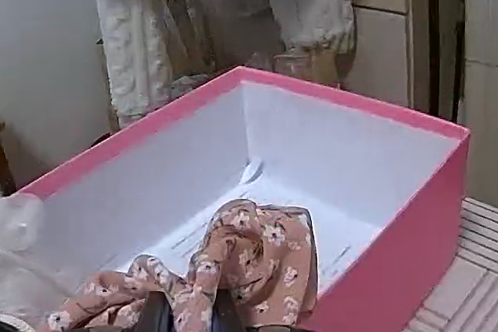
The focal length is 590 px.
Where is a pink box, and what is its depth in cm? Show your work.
Pixel: (375, 171)
Edges: (88, 149), (454, 253)
Apparent size = sqrt((454 - 88)^2 + (253 - 149)^2) = 380 px
Physical size: about 26.6 cm
Depth = focal length * physical size / apparent size = 590 * 26.6 / 380 = 41.3 cm
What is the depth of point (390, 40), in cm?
124.4
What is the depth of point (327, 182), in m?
0.454
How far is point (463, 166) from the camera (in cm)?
35.2
